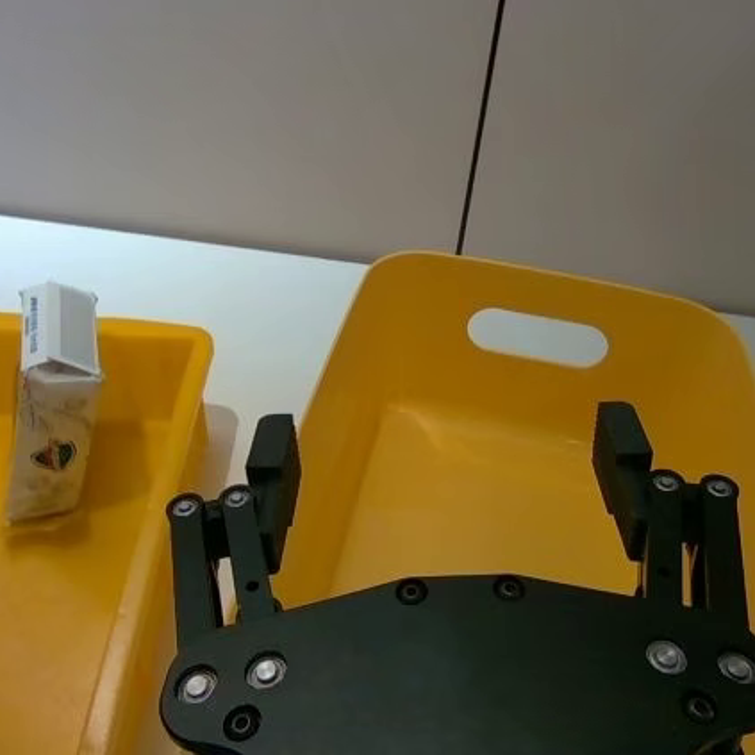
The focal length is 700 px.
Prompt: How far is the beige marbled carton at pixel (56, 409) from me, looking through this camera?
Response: 0.318 metres.

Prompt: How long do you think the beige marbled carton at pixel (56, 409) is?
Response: around 0.122 metres

